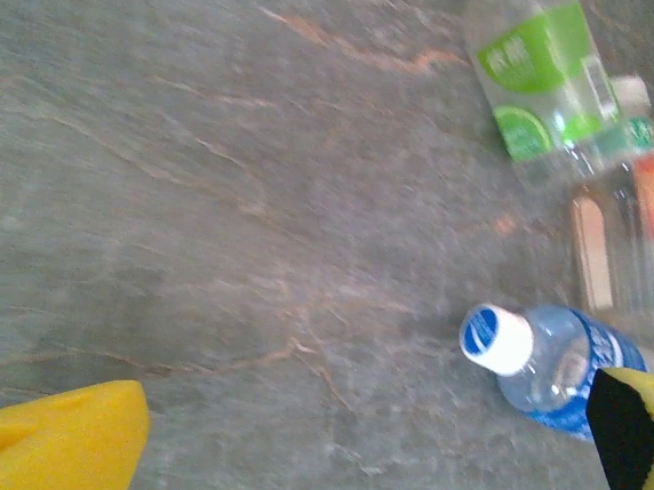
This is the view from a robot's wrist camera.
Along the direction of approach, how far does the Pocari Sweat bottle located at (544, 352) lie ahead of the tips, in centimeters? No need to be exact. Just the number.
11
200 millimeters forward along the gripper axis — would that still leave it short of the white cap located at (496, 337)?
No.
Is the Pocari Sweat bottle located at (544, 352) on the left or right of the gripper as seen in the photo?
right
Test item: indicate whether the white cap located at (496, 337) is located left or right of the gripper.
right
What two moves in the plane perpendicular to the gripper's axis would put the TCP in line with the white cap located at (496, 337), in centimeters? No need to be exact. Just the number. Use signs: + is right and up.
[6, -7]
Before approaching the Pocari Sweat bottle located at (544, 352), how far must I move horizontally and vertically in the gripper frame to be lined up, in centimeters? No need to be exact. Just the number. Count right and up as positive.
[9, -8]
